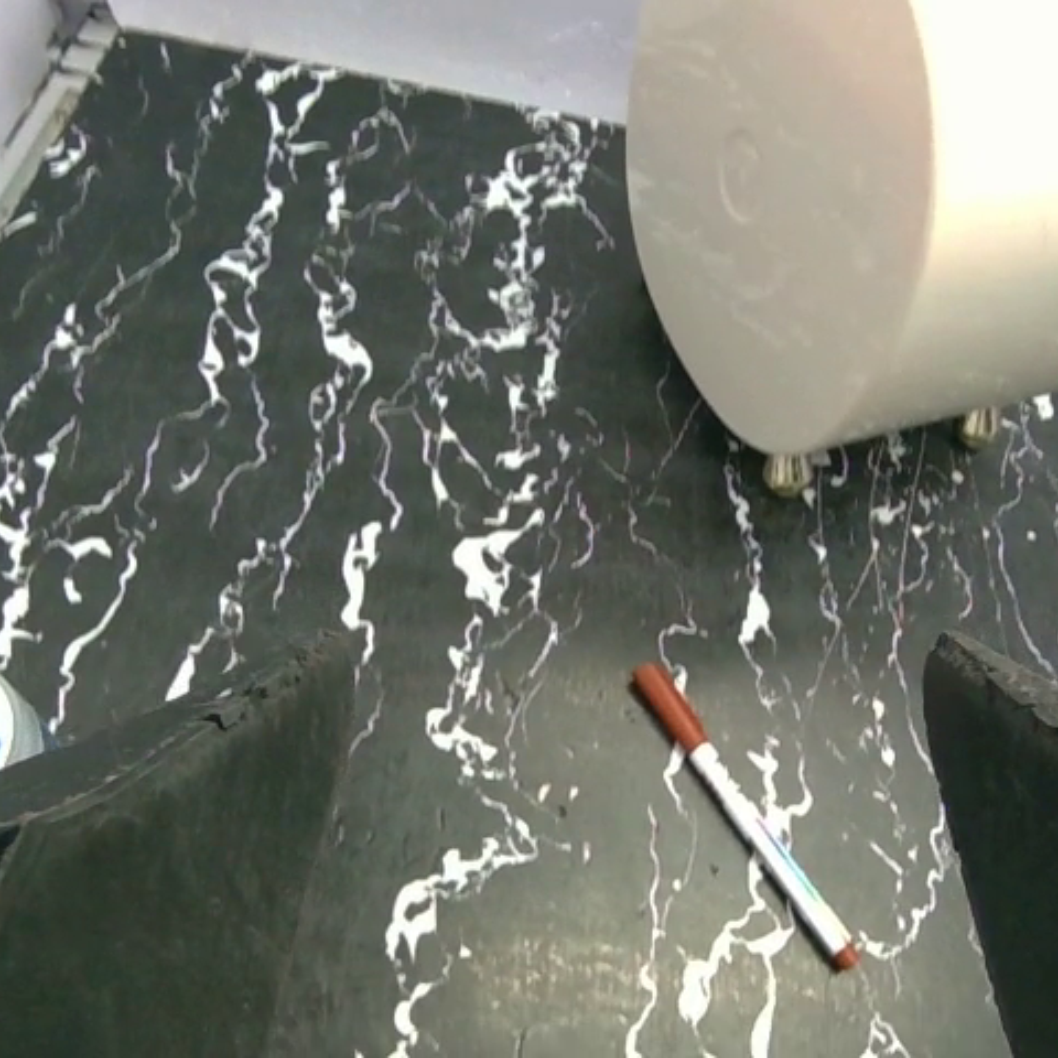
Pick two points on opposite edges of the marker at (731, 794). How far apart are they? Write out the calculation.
True size ~ 14.1 cm
Endpoints: (641, 665), (852, 967)
Apparent size = sqrt((852 - 641)**2 + (967 - 665)**2) = 368 px
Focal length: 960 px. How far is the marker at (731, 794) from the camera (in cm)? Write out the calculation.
Distance from the camera = focal length * true size / apparent size = 960 * 14.1 / 368 = 36.8 cm
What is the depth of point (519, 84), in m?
0.61
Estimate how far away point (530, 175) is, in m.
0.57
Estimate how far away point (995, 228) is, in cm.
31.8
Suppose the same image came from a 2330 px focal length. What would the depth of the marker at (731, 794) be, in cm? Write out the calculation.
Distance from the camera = focal length * true size / apparent size = 2330 * 14.1 / 368 = 89.3 cm
